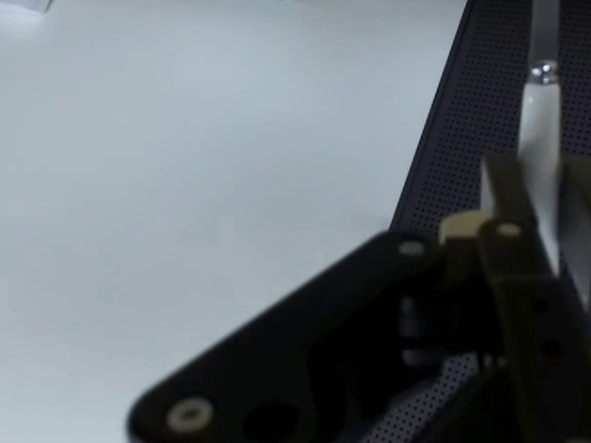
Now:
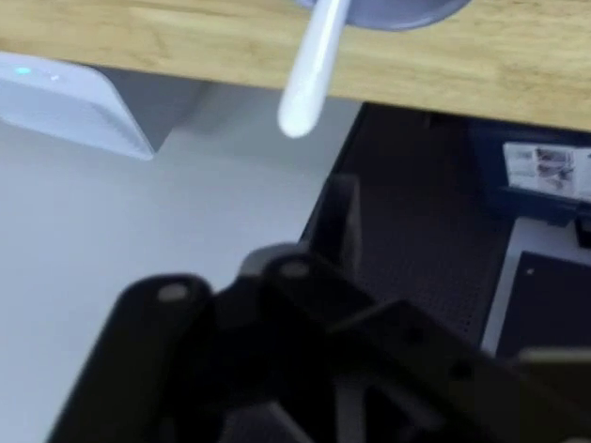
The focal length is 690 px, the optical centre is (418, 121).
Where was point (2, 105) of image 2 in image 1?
out of view
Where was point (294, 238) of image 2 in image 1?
[438, 67]
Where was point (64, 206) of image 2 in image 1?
[222, 52]
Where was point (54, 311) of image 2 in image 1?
[231, 147]
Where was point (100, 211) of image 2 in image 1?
[254, 54]
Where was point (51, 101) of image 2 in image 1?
out of view
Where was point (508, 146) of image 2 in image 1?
out of view
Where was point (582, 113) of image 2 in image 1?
out of view
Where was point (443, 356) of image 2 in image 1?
on the gripper
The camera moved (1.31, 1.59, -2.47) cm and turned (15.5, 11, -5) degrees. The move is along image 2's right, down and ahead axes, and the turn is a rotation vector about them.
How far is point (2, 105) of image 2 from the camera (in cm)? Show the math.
In image 1: out of view, so can't triangulate
Estimated depth: about 120.9 cm
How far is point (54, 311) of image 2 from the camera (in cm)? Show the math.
In image 1: (231, 147)
Lens distortion: small
Without the rotation = (231, 147) rotated by (-15.5, -11, 5) degrees = (55, 325)
Parallax in y = 325 - 311 = 14 px
Pixels from centre = 325 - 121 = 204 px
Depth = (focal length * move down - pixels from centre * move ahead) / parallax = (690 * 1.59 - 204 * (-2.47)) / 14 = (1097.1 - (-503.88)) / 14 = 1600.98 / 14 = 114.4 cm
